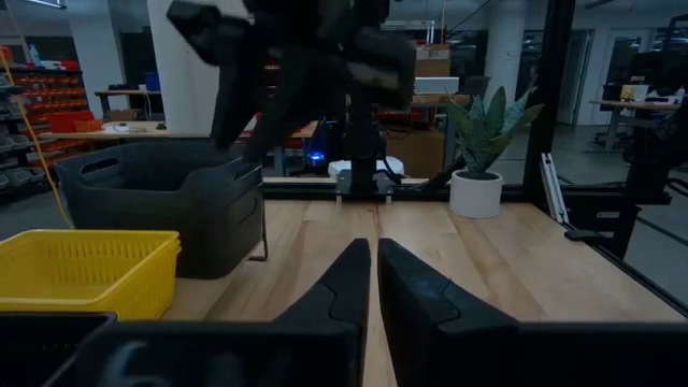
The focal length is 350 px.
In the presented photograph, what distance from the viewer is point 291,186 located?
0.840 m

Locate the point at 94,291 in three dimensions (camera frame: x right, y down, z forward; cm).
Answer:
(-25.9, 9.7, 35.3)

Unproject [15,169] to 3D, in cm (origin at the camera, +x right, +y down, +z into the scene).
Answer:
(-304.6, -25.3, 316.7)

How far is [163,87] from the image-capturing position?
580 mm

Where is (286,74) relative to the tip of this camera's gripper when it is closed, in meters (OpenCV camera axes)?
(-0.050, -0.099, 0.117)

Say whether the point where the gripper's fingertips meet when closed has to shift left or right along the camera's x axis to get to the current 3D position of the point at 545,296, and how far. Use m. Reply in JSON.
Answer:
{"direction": "right", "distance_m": 0.236}

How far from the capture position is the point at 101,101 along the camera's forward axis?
152.72 inches

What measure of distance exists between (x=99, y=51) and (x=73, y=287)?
190.47 inches

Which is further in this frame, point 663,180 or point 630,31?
point 630,31

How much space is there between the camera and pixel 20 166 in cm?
321.0

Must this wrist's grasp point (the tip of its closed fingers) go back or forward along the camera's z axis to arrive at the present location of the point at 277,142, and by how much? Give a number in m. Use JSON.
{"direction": "forward", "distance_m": 0.124}

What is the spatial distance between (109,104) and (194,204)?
4532 millimetres

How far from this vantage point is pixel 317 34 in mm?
232

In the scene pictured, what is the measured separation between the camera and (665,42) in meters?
4.147

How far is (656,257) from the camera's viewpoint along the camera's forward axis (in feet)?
6.649

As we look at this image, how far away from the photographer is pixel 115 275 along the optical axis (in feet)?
1.156

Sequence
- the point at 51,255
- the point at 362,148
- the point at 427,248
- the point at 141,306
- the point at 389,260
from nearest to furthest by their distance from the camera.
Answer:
the point at 389,260
the point at 141,306
the point at 51,255
the point at 427,248
the point at 362,148

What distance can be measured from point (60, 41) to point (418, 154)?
170.95 inches

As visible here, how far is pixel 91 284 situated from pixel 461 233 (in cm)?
52.9

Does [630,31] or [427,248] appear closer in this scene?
[427,248]

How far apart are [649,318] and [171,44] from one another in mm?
738

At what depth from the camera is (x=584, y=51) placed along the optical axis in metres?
4.304

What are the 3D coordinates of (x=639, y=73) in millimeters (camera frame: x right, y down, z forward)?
(3238, -1366, 3813)

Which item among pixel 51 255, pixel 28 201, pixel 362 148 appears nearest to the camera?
pixel 51 255

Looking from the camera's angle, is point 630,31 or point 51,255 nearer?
point 51,255

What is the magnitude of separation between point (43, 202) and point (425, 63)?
3424 mm

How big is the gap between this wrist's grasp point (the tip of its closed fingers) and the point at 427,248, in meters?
0.463
